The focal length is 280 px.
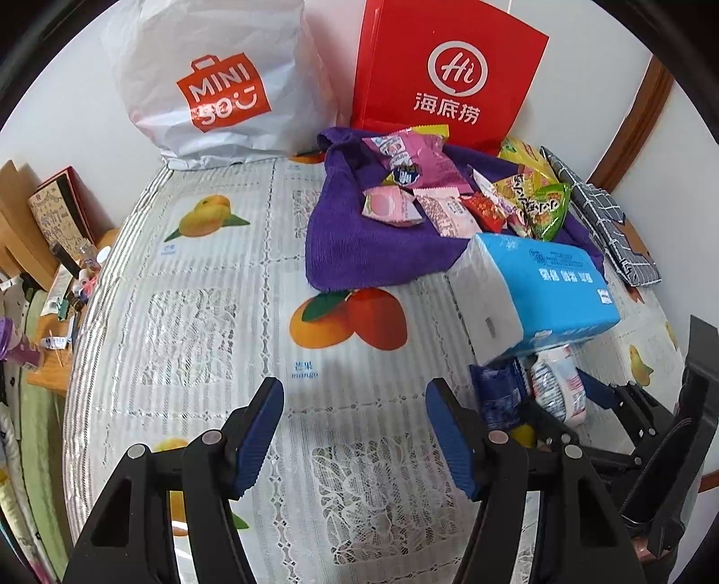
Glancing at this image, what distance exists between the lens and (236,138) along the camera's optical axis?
0.839 feet

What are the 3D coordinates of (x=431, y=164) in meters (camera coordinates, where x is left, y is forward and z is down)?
(-0.079, 0.247, -0.152)

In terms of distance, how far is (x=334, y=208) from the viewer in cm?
20.2

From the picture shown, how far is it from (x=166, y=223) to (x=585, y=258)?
0.42 meters

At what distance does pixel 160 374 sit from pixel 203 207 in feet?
0.58

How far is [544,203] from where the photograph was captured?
24.2 cm

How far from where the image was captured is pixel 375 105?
0.926 ft

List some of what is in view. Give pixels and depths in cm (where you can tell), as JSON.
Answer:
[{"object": "white Miniso plastic bag", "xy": [215, 86]}, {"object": "red paper bag", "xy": [449, 77]}, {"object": "cluttered wooden shelf", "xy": [58, 288]}, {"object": "grey checked pouch", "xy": [597, 216]}, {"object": "purple cloth", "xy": [350, 252], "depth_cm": 19.2}]

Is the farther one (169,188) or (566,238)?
(566,238)

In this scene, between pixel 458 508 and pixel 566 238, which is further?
pixel 566 238

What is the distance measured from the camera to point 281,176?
0.28 metres

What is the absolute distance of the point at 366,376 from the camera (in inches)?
6.86

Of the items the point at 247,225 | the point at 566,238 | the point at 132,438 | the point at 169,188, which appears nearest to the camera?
the point at 132,438

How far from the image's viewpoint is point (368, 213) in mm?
222

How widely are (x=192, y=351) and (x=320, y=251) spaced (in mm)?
115

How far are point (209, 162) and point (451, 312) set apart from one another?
32.9cm

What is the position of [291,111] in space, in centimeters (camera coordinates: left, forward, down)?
(7.0, 24.4, -22.7)

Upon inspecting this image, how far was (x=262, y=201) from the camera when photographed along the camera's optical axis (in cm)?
25.2
